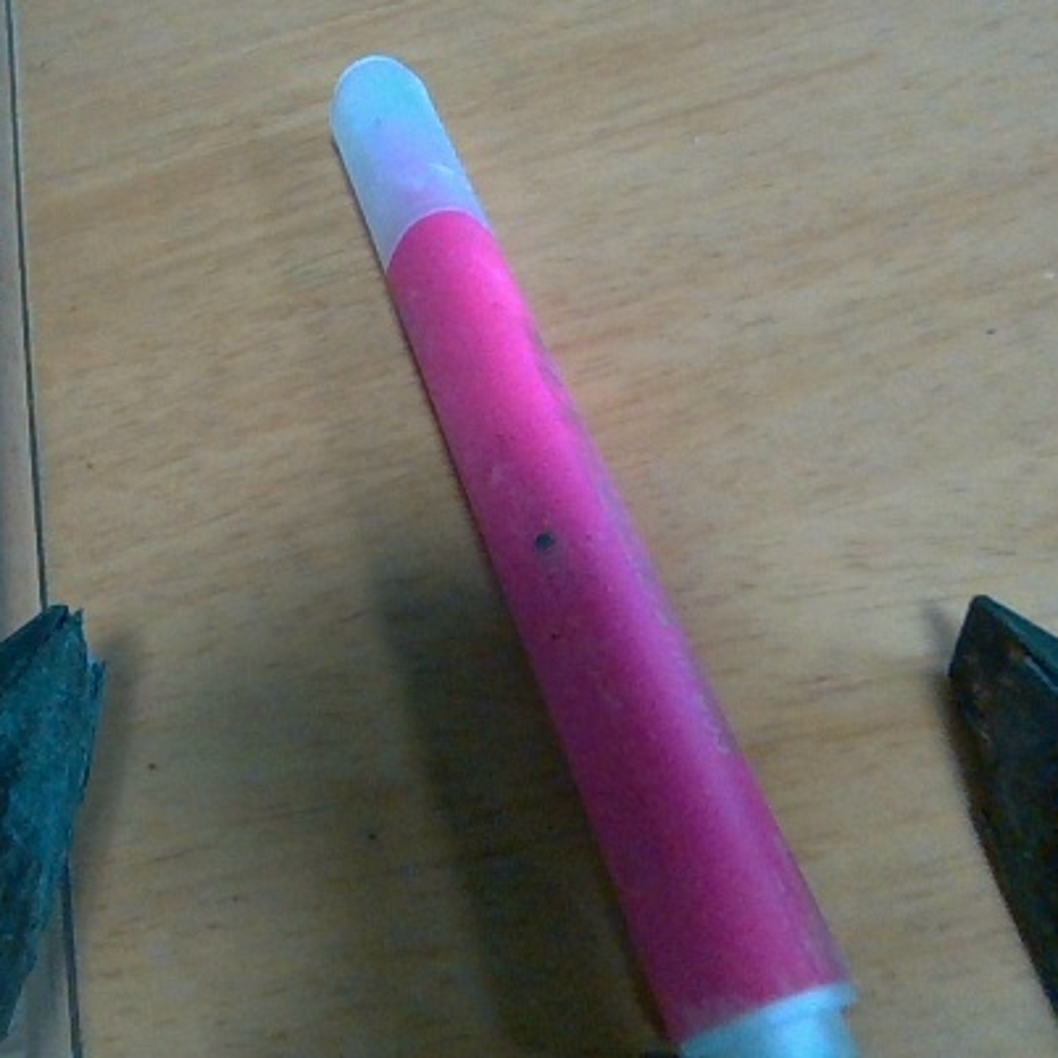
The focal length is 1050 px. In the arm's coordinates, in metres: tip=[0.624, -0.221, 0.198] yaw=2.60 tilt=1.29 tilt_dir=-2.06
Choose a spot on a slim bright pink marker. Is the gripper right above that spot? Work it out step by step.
Slim bright pink marker: pixel (580, 588)
Spot straight below the gripper: (516, 650)
Gap right in the picture ≈ 0.007 m
Gap up in the picture ≈ 0.003 m
Picture right, in the arm's axes = (cos(yaw), sin(yaw)) = (cos(2.60), sin(2.60)) = (-0.857, 0.516)
Picture up, in the arm's axes = (-sin(yaw), cos(yaw)) = (-0.516, -0.857)
Move = gap right × picture right + gap up × picture up = 0.007 × (-0.857, 0.516) + 0.003 × (-0.516, -0.857) = (-0.008, 0.001) m
Goal = tip + move = (0.624, -0.221) + (-0.008, 0.001) = (0.616, -0.220) m
Distance to move = √((-0.008)² + 0.001²) = 0.008 m
Lined up (within 0.02 m)? 0.008 < 0.02, so yes
